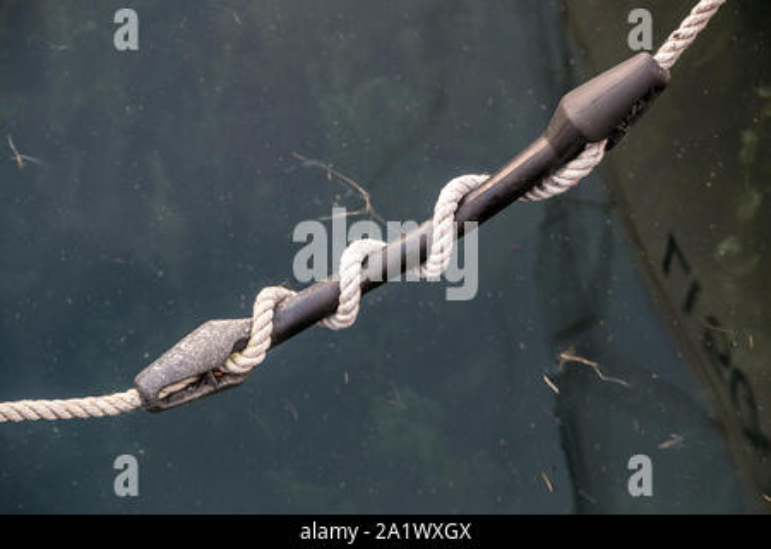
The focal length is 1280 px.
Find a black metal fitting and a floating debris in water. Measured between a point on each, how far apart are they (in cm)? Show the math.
Black metal fitting: at (403, 254), depth: about 92.3 cm
Floating debris in water: at (590, 364), depth: about 130.2 cm
Offset across the image: about 22.3 cm
Depth offset = 130.2 - 92.3 = 37.9 cm
Distance = sqrt(offset across the image^2 + depth offset^2) = sqrt(22.3^2 + 37.9^2) = 44.0 cm
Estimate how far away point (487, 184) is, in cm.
91.8
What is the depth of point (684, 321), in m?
1.279
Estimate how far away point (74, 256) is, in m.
1.307
